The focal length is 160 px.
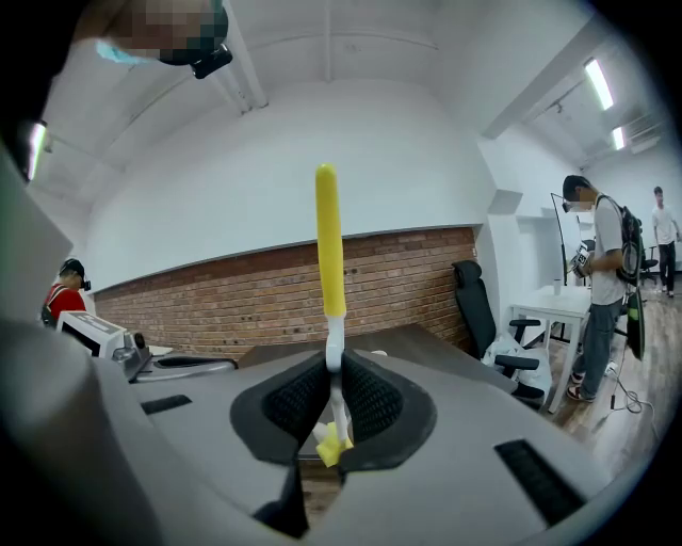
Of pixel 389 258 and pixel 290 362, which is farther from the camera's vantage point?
pixel 389 258

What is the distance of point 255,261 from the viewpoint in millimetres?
1079

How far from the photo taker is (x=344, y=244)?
1.106m

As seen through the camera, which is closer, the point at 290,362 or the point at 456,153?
the point at 290,362

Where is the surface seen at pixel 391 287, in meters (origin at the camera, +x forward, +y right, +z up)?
(1.102, 0.361, -0.123)

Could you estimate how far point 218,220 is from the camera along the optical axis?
0.943 metres

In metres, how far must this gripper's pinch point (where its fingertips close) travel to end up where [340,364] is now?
0.015

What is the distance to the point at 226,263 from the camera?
1.070 m

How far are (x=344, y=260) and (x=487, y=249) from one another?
114.2 cm

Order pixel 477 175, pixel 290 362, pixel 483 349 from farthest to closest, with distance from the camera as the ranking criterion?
pixel 477 175, pixel 483 349, pixel 290 362

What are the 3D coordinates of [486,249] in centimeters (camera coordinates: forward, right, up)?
(102.2, 116.3, 16.7)

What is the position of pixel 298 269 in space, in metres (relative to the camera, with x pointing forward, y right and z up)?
(1.087, -0.284, 0.005)

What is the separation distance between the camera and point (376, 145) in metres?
1.002

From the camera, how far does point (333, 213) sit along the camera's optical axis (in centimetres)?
8.3

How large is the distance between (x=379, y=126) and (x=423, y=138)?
1.224 ft

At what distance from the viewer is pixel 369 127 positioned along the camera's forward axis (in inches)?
39.75

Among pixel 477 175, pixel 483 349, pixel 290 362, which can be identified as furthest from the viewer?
pixel 477 175

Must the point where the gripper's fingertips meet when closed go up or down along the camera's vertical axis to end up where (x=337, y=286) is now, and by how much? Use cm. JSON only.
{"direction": "up", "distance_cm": 4.3}

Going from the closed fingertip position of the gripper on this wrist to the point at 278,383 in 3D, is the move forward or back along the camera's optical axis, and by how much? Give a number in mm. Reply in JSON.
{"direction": "back", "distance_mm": 45}

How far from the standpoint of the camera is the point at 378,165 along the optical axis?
99.4 cm

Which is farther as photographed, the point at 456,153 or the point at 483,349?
the point at 456,153

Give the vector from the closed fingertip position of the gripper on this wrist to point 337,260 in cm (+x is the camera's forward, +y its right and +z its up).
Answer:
(-1.4, 0.5, 5.8)

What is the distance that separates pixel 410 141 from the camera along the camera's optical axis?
101.3 centimetres

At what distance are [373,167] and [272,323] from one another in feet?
4.243

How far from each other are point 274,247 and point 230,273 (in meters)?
0.426

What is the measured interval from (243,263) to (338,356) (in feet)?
3.967

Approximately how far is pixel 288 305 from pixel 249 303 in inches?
11.46
